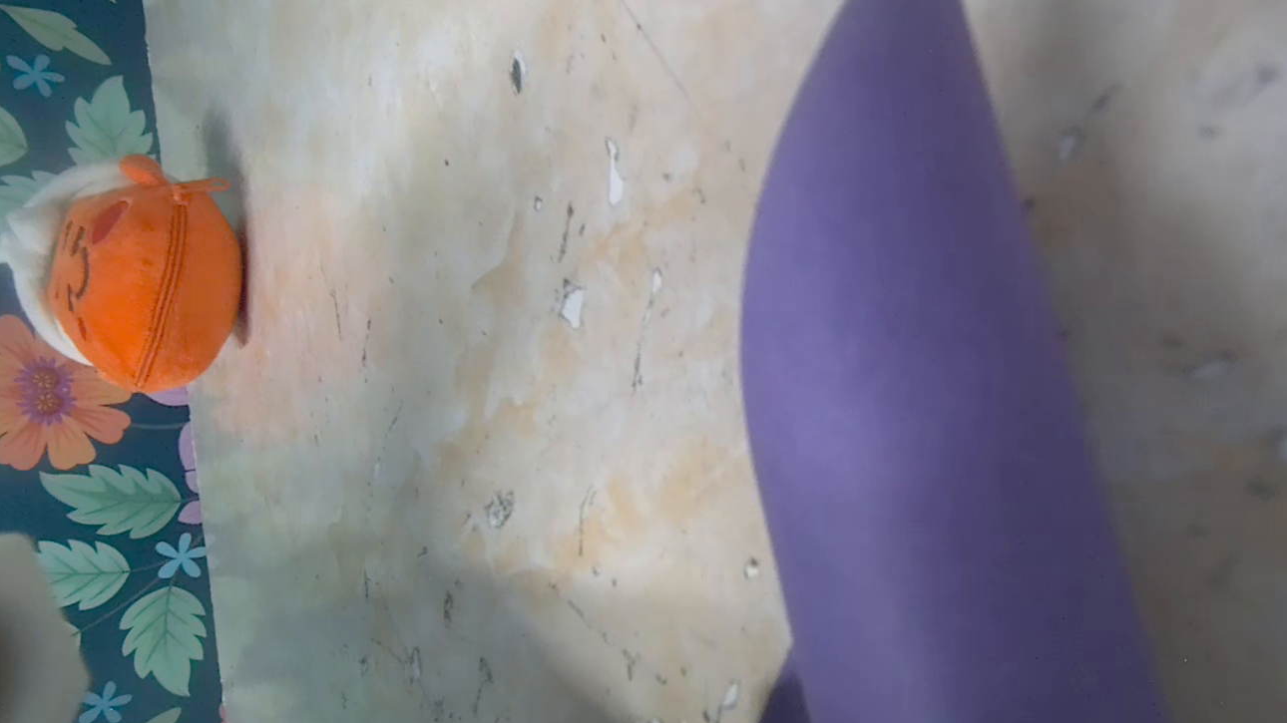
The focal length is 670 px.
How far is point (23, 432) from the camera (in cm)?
48.5
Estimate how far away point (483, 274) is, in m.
0.149
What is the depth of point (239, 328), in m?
0.333
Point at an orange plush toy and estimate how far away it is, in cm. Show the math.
Position in the image: (118, 249)
Endpoints: (30, 323), (230, 228)
Apparent span = √((230 − 30)² + (323 − 228)²) = 221 px
Physical span ≈ 9.7 cm
Depth = focal length × physical span ÷ apparent span = 670 × 9.7 ÷ 221 = 29.4 cm
